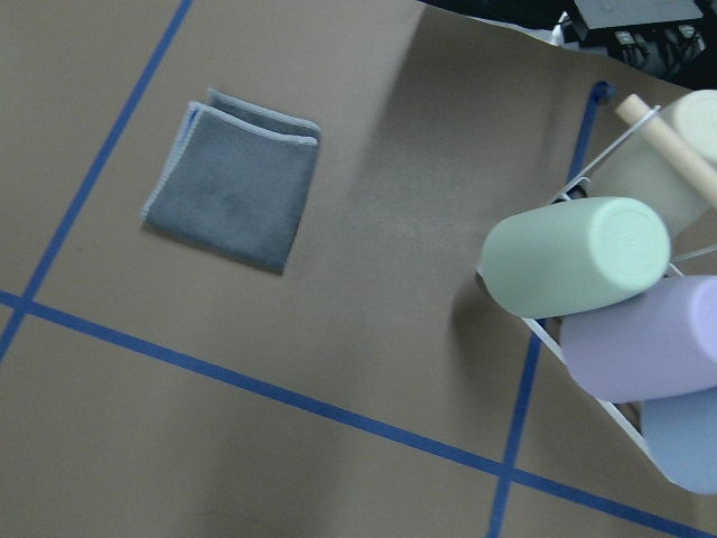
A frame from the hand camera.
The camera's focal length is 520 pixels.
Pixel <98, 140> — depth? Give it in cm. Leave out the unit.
45.3
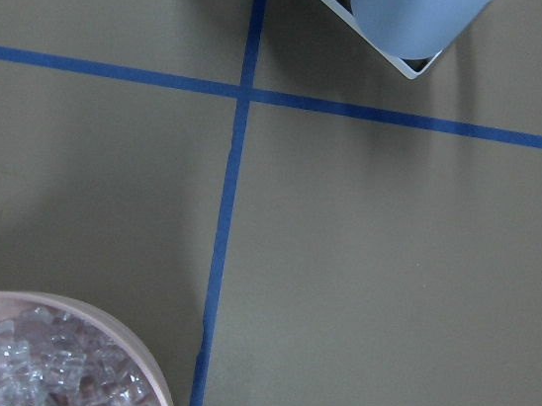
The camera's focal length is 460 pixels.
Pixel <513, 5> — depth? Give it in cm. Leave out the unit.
36.6
